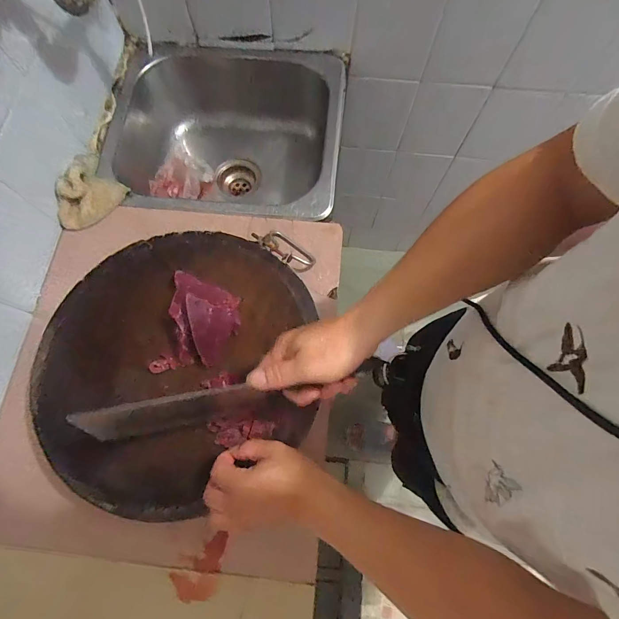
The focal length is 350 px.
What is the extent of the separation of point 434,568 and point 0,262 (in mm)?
625

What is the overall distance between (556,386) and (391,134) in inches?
30.26

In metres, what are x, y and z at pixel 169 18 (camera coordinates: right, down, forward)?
(-0.248, -0.514, 0.616)

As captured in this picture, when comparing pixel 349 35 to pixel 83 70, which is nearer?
pixel 83 70

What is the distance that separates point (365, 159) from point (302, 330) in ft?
2.411

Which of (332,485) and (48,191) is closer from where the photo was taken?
(332,485)

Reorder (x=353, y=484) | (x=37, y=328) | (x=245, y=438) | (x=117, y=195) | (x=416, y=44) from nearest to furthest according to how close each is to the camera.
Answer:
(x=245, y=438)
(x=37, y=328)
(x=117, y=195)
(x=416, y=44)
(x=353, y=484)

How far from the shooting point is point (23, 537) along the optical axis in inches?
16.77

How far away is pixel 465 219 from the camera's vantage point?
1.007 ft

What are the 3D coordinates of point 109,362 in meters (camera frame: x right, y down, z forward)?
(-0.268, 0.071, 0.467)

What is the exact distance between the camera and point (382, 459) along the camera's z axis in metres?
1.205

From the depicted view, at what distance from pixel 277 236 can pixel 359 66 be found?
0.403 metres

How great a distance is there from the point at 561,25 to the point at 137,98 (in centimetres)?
77.5

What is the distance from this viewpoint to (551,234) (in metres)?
0.311

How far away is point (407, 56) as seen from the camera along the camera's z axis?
0.660 meters

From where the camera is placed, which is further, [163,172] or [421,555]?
[163,172]

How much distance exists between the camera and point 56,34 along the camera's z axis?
0.508 m

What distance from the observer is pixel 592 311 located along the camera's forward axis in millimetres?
222

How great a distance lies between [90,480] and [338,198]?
0.934 meters

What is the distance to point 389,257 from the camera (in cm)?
136.0

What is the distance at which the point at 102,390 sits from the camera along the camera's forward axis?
1.490 feet

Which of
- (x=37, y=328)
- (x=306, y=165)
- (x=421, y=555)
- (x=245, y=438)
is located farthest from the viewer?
(x=306, y=165)

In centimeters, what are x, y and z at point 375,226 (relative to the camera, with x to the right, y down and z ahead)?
(22.5, -28.4, 119.1)
